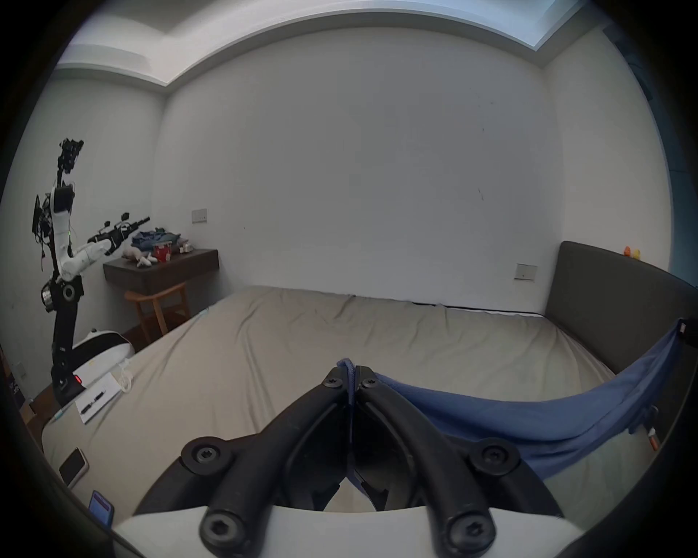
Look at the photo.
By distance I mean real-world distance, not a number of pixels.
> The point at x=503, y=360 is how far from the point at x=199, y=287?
190.3 cm.
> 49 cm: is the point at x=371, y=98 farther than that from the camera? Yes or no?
Yes.
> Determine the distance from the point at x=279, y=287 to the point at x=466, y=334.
103.8 cm.
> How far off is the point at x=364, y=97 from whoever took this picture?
82.4 cm.
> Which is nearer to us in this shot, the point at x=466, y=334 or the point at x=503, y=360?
The point at x=503, y=360.
